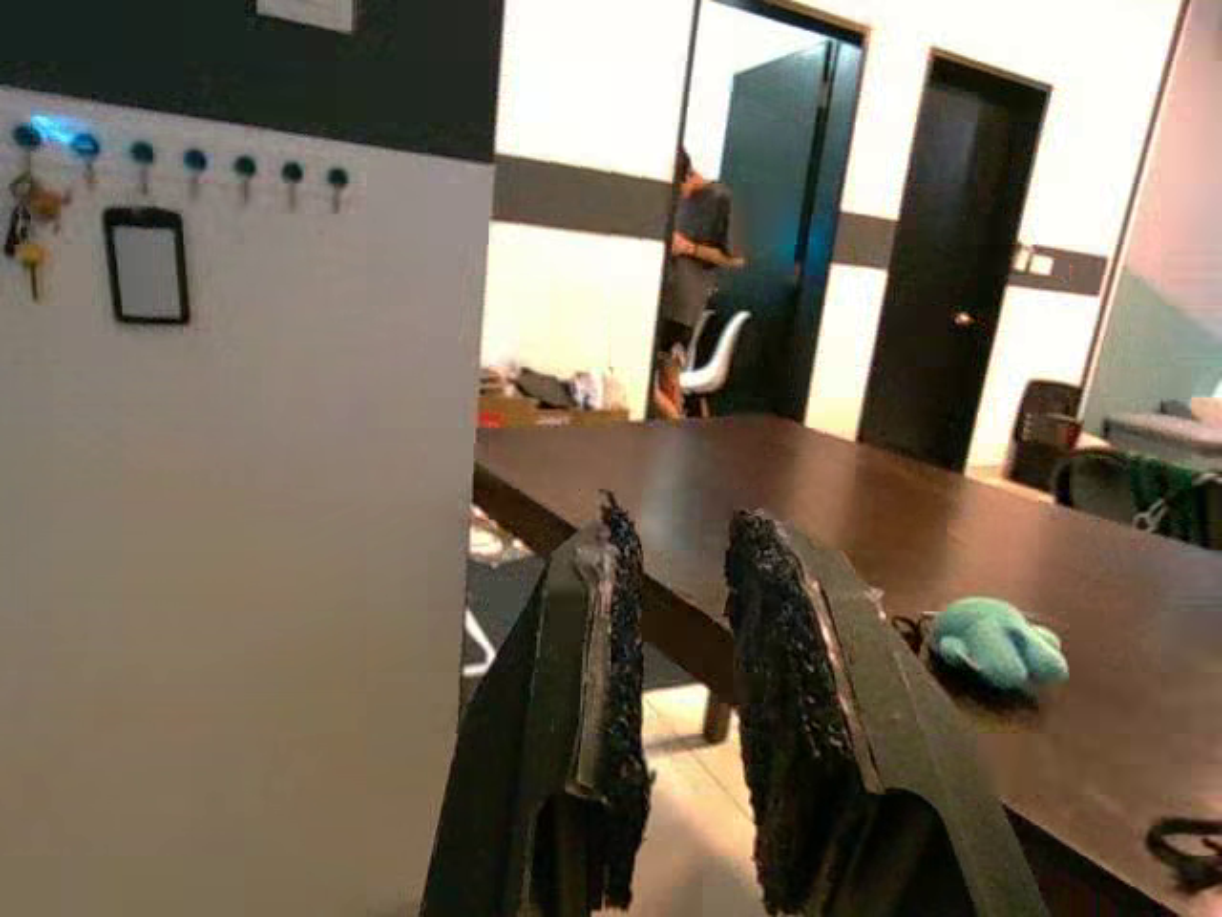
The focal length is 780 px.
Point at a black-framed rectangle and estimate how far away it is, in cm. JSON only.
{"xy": [147, 262], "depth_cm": 62.1}
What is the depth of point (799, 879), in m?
0.075
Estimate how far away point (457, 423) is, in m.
0.817
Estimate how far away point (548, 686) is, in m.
0.076
